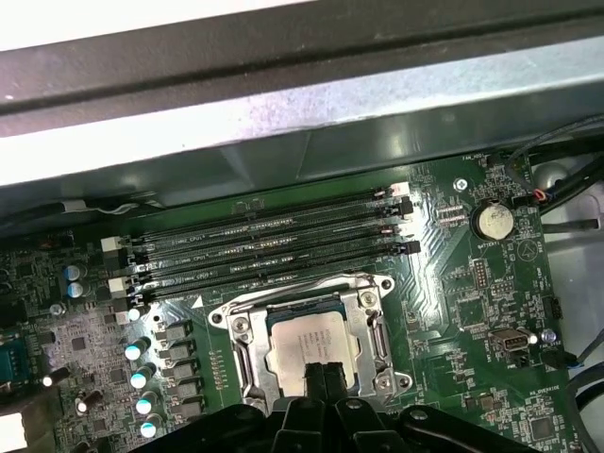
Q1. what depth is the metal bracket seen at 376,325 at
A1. Relative to the camera, the metal bracket seen at 376,325 sits at a depth of 20.3cm.

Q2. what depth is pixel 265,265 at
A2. Relative to the camera, pixel 265,265 sits at a depth of 20.4cm.

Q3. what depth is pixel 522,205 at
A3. Relative to the camera, pixel 522,205 sits at a depth of 21.1cm.

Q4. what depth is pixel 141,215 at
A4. Relative to the camera, pixel 141,215 sits at a depth of 20.2cm.

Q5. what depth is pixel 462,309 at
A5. Relative to the camera, pixel 462,309 sits at a depth of 21.2cm.

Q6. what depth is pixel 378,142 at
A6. Relative to the camera, pixel 378,142 sits at a depth of 13.9cm.

